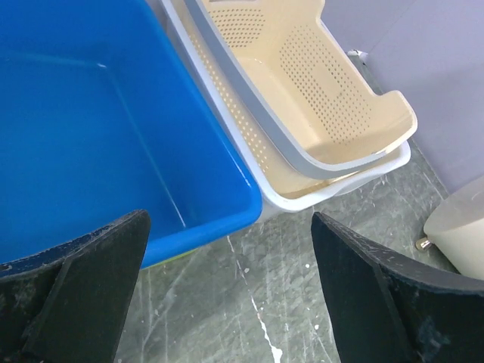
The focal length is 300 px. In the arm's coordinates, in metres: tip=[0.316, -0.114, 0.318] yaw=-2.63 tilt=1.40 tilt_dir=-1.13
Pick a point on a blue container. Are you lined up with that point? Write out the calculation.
Blue container: at (110, 130)
Where the gripper would land if lowered straight down: (164, 301)
Offset right in the image ≈ -0.115 m
Offset up in the image ≈ 0.220 m
Image right, in the arm's axes = (cos(yaw), sin(yaw)) = (cos(-2.63), sin(-2.63)) = (-0.872, -0.490)
Image up, in the arm's axes = (-sin(yaw), cos(yaw)) = (0.490, -0.872)
Move = offset right × image right + offset up × image up = -0.115 × (-0.872, -0.490) + 0.220 × (0.490, -0.872) = (0.208, -0.135) m
Target = tip + move = (0.316, -0.114) + (0.208, -0.135) = (0.524, -0.249) m
Distance to move = √(0.208² + (-0.135)²) = 0.248 m
Lined up (within 0.02 m)? 0.248 ≥ 0.02, so no
